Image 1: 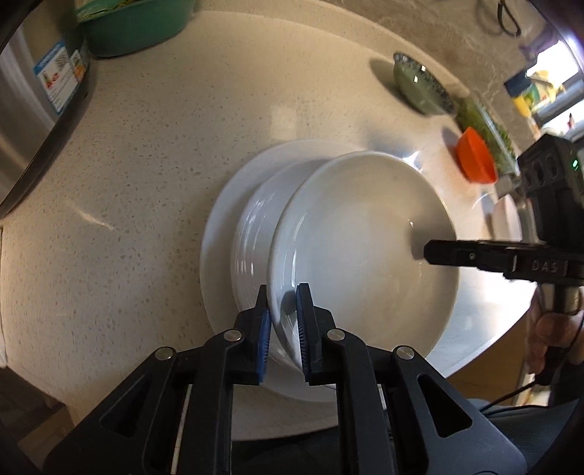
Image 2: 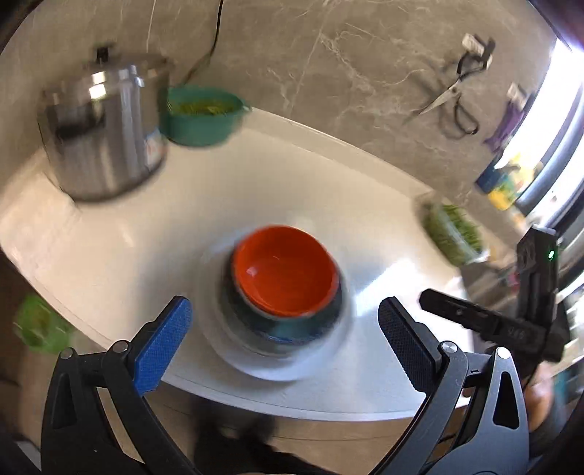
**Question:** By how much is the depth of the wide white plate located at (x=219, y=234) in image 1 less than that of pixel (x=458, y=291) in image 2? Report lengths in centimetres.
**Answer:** 26.7 cm

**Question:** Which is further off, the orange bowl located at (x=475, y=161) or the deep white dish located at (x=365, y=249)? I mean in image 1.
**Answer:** The orange bowl

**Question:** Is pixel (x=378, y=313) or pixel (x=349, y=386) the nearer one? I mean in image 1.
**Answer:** Pixel (x=349, y=386)

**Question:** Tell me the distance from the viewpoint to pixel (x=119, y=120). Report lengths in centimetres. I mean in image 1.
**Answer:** 15.8 cm

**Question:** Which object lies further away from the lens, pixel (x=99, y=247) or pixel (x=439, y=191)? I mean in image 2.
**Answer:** Pixel (x=439, y=191)

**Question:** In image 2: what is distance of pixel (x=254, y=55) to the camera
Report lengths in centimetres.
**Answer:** 38.3 cm

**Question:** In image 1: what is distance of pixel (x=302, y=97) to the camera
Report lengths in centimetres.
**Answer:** 22.5 cm

